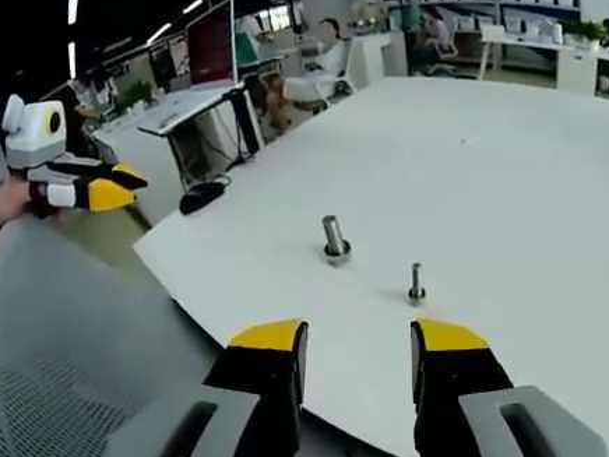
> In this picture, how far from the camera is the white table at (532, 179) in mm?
398
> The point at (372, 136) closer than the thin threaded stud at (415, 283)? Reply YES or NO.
NO.
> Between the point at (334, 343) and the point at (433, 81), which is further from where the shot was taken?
point at (433, 81)
